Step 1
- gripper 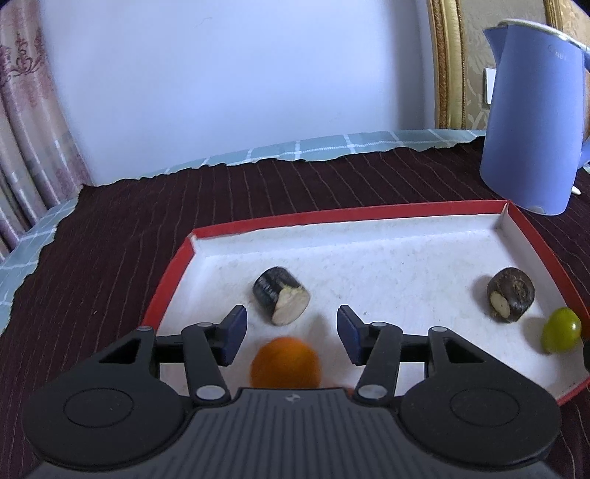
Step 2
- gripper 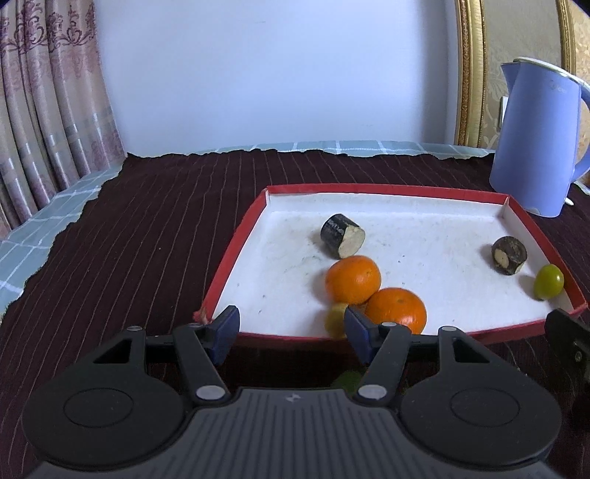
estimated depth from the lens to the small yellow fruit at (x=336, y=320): 6.9 inches
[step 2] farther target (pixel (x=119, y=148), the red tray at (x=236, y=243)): Pixel (x=119, y=148)
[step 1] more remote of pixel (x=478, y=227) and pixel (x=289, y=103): Pixel (x=289, y=103)
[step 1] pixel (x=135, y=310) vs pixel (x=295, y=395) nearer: Pixel (x=295, y=395)
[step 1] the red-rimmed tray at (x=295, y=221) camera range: 9.4 inches
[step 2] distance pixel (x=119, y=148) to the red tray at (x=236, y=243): 41.2 inches
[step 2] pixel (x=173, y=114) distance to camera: 32.8 inches
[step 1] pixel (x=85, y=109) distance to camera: 27.2 inches
